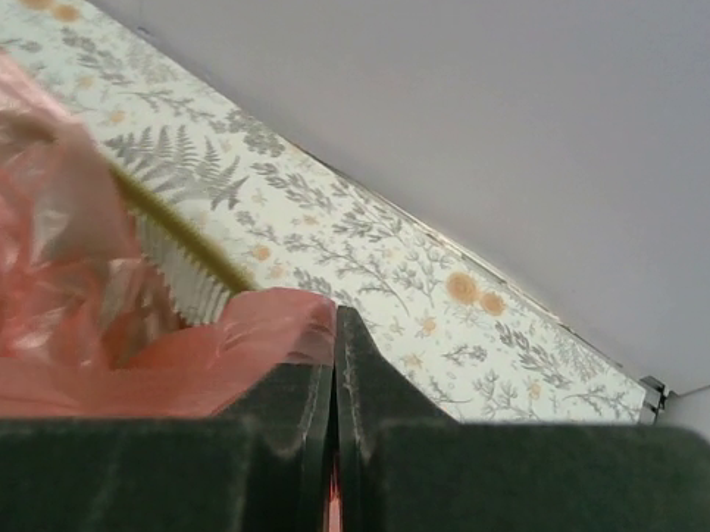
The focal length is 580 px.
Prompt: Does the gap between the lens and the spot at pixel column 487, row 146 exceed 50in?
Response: no

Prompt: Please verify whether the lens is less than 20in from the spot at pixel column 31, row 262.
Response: yes

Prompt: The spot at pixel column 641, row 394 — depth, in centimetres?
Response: 68.8

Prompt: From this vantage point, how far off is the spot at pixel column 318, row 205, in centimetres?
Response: 66.3

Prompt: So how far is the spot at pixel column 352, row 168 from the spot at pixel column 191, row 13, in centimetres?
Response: 25.1

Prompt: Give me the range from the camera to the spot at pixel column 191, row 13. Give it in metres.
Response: 0.632

